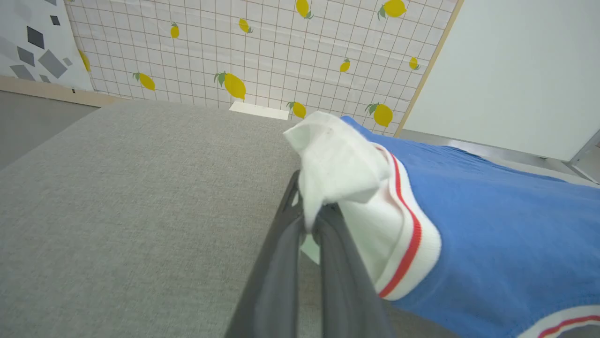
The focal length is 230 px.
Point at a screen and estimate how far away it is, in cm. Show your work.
Location: (263, 46)
Endpoints: (91, 68), (431, 68)
Size in pixels = 431 - 91 = 340 px
Actual size: about 126.2 cm
Distance = focal length * actual size / size in pixels = 230 * 126.2 / 340 = 85.4 cm
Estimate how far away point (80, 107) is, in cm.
92.0
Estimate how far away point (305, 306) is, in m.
0.164
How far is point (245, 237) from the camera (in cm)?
20.4
